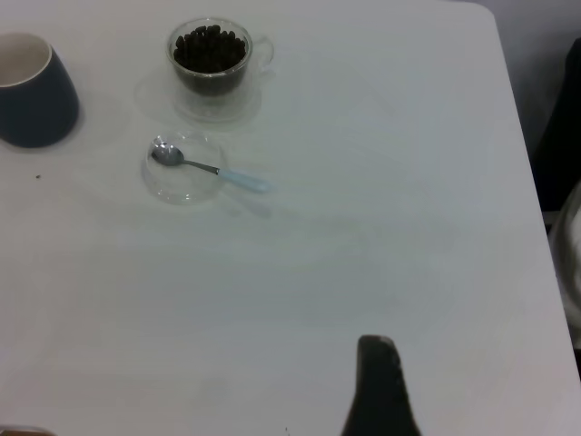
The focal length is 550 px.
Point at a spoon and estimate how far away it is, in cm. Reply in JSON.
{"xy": [166, 153], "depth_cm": 57.1}
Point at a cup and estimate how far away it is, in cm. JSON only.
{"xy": [39, 100], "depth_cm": 52.6}
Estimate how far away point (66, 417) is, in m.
0.436
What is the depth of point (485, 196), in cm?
56.8
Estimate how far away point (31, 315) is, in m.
0.479
